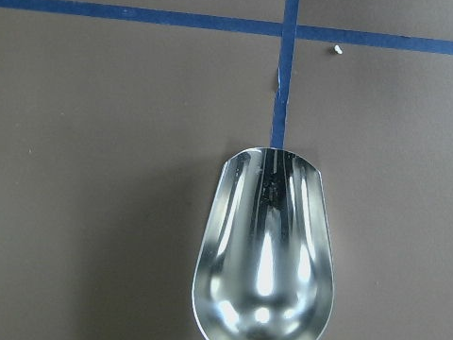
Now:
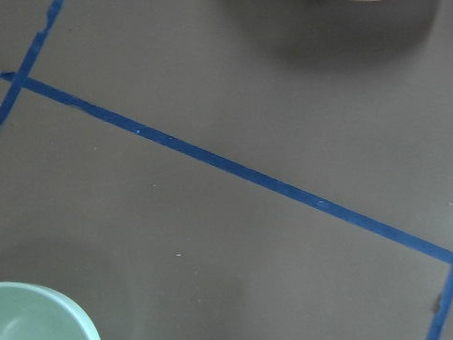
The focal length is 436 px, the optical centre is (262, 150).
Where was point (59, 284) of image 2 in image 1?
out of view
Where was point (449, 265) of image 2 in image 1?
[280, 38]
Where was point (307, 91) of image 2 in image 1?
out of view
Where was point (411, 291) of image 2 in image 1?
[247, 76]
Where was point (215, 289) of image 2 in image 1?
[44, 134]
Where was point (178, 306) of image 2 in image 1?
[12, 162]
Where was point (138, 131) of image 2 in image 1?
out of view
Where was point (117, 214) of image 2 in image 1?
out of view
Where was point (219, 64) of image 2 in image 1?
out of view
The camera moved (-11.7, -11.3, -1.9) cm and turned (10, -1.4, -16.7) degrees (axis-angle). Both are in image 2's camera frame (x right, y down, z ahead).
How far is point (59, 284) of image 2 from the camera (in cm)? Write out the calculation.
Match in image 1: out of view, so can't triangulate
Estimated depth ≈ 35.4 cm
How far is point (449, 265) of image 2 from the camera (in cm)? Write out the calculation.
Match in image 1: (280, 38)
Lens distortion: small
Corrected for the turn = (280, 38) rotated by (-10, 1.4, 16.7) degrees = (310, 126)
Disparity in x = 310 − 449 = -139 px
Pixels from centre = 310 − 262 = 48 px
Depth = (focal length × move right − pixels from centre × move ahead) ÷ disparity = (436 × (-11.7) − 48 × (-1.9)) ÷ (-139) = (-5101.2 − (-91.2)) ÷ (-139) = -5010 ÷ (-139) = 36.0 cm
